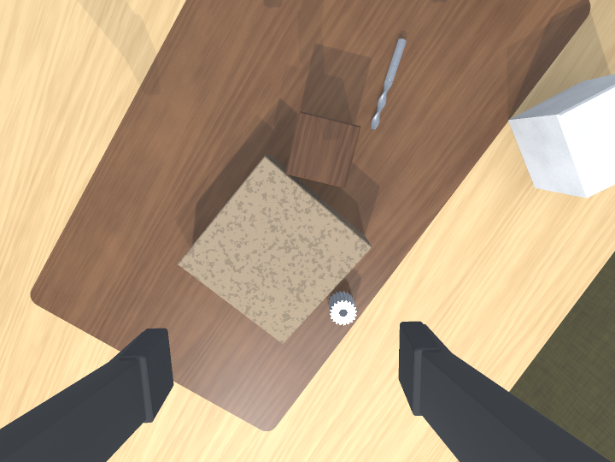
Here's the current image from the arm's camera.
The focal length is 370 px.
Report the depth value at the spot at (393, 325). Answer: 0.308 meters
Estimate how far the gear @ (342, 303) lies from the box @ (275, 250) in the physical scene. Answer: 0.069 meters
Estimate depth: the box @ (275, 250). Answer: 0.257 meters
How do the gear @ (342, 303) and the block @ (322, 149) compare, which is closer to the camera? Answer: the block
